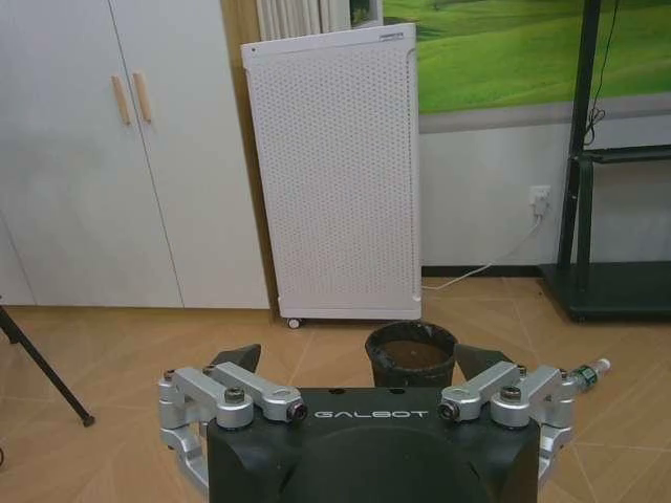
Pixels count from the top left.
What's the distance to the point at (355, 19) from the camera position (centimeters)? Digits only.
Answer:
169.3
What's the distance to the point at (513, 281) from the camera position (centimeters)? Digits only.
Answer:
191.4
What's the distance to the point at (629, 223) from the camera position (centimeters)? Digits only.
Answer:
177.4
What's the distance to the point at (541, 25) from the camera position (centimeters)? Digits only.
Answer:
157.9
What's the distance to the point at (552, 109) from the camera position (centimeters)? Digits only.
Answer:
167.6
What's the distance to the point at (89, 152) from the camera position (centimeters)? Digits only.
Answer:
160.1
